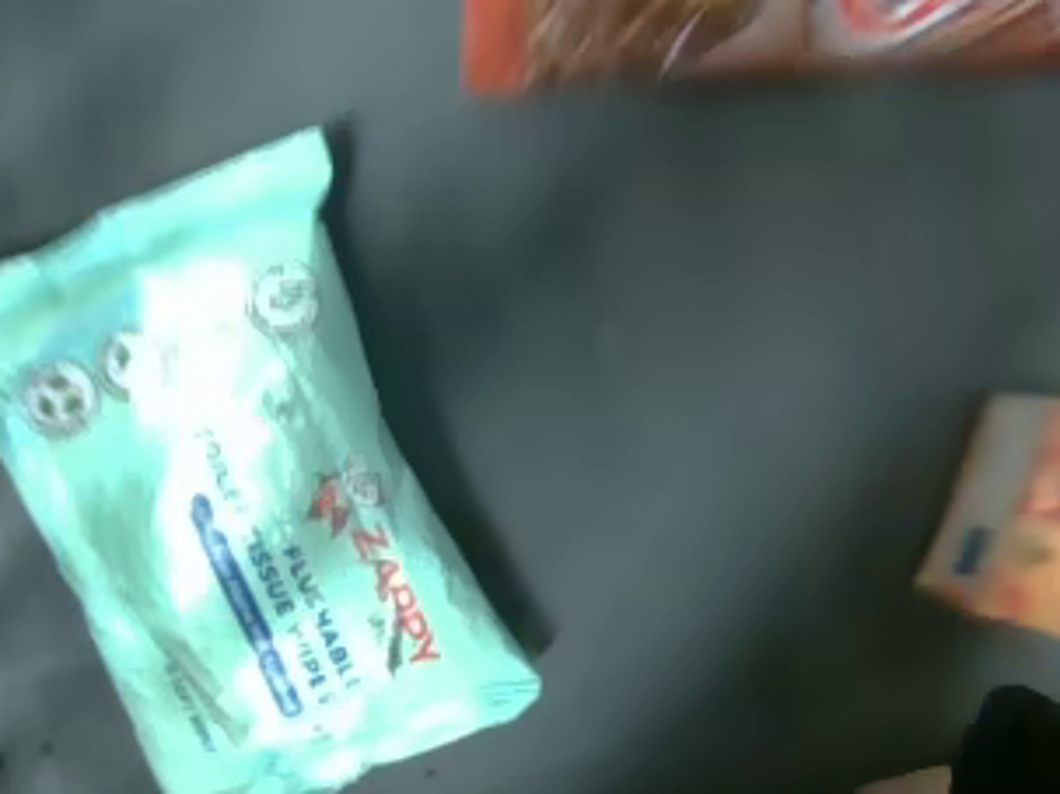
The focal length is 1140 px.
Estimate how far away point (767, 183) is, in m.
0.259
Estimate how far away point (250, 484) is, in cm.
21.7
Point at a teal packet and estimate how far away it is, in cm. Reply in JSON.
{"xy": [148, 351], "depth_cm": 21.4}
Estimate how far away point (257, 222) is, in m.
0.220
